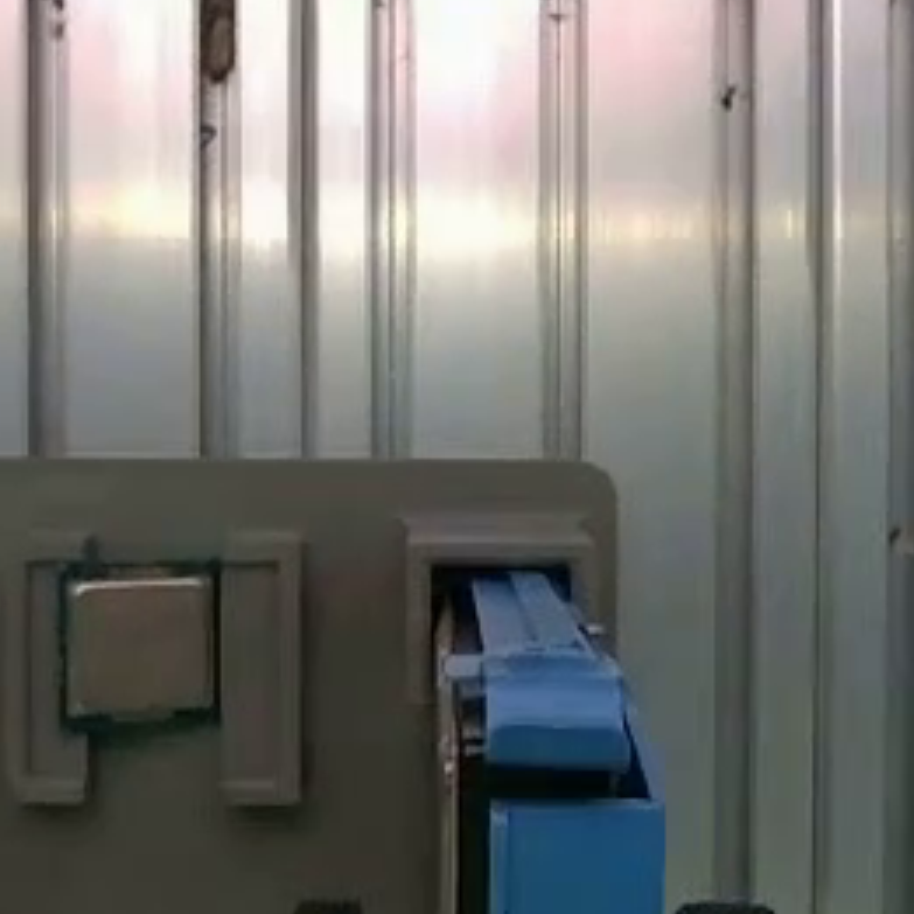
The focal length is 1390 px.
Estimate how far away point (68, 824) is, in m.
0.32
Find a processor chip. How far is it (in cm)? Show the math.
Pixel: (138, 649)
Edge pixels: (64, 647), (215, 647)
Apparent span = 215 - 64 = 151 px
Real span ≈ 3.3 cm
Depth = focal length · real span / apparent span = 1390 · 3.3 / 151 = 30.4 cm
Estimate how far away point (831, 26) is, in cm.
32.0
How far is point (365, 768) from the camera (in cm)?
31.4
